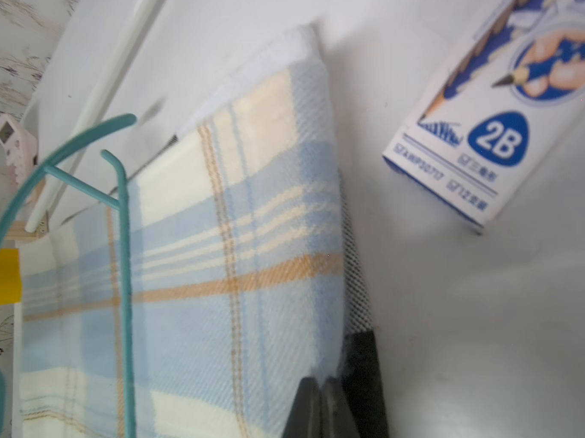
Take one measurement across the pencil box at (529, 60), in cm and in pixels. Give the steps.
True span ≈ 4.2 cm
Endpoints: (486, 24), (584, 107)
Span in the image = √((584 - 486)² + (107 - 24)²) = 128 px
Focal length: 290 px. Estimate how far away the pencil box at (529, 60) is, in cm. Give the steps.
Depth = focal length × true span / span in the image = 290 × 4.2 / 128 = 9.5 cm
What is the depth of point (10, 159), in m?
0.552
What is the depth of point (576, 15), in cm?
8.8
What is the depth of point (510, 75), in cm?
9.7
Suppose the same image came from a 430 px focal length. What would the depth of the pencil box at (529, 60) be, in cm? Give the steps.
Depth = focal length × true span / span in the image = 430 × 4.2 / 128 = 14.1 cm
